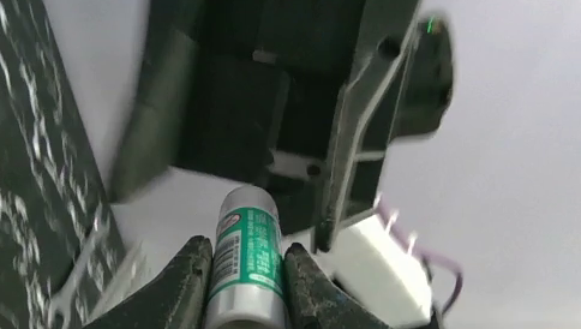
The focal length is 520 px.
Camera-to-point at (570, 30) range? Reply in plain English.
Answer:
The distance between the lens and the point at (570, 30) is 0.705 m.
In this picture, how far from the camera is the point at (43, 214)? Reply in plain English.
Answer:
The point at (43, 214) appears at a camera distance of 0.628 m.
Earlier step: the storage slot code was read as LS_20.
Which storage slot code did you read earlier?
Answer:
The storage slot code I read was LS_20.
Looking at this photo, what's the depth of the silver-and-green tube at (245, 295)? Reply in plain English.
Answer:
By my estimate, the silver-and-green tube at (245, 295) is 0.108 m from the camera.
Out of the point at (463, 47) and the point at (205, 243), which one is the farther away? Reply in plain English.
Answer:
Of the two, the point at (463, 47) and the point at (205, 243), the farther is the point at (463, 47).
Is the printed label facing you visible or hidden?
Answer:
Visible
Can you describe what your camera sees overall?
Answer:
There is a silver-and-green cylindrical item at the bottom centre, with a large dark structure above it. A dark surface with pale streaks is on the left, and a white object and a purplish cord-like strip are on the right against a pale background.
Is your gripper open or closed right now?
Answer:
My gripper is closed around an item.
